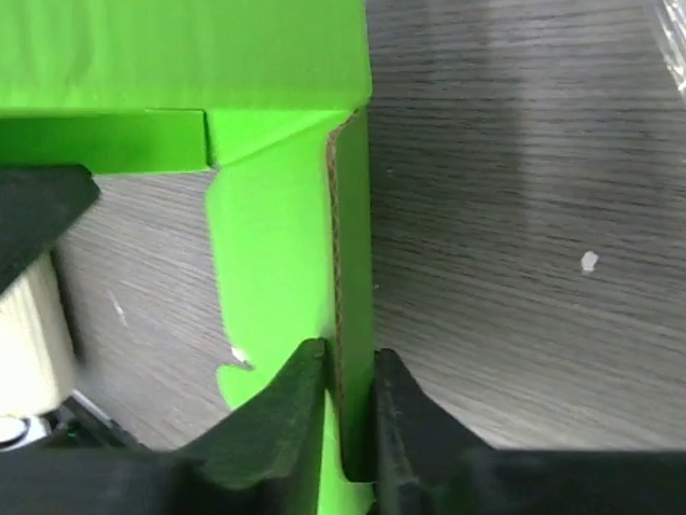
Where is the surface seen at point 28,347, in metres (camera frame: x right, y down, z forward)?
(-0.198, 0.057, 0.365)

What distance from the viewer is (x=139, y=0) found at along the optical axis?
97 millimetres

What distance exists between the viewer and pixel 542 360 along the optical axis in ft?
0.490

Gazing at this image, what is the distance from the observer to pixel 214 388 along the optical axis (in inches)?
11.10

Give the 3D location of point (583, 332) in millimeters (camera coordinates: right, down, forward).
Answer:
(59, 19, 139)

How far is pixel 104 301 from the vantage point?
1.143 ft

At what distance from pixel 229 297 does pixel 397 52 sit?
0.124 m

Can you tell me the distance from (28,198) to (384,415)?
0.138 m

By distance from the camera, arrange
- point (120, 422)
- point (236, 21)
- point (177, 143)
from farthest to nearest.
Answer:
point (120, 422) > point (177, 143) > point (236, 21)

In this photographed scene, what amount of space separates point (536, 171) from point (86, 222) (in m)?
0.275

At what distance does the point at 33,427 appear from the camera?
16.94 inches

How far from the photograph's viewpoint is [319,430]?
0.369 feet

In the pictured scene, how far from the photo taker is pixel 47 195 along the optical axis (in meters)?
0.180

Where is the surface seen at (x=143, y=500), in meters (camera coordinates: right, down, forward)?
(-0.012, 0.014, 0.033)

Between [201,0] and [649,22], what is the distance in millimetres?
85

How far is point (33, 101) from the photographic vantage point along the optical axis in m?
0.093

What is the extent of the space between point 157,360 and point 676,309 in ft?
0.882

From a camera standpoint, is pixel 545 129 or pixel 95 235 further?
pixel 95 235

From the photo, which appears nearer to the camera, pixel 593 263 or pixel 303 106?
pixel 303 106

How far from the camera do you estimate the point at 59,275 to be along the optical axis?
1.285 ft

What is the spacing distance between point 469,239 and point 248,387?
123mm

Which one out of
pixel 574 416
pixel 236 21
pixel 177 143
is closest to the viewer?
pixel 236 21

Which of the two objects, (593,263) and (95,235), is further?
(95,235)
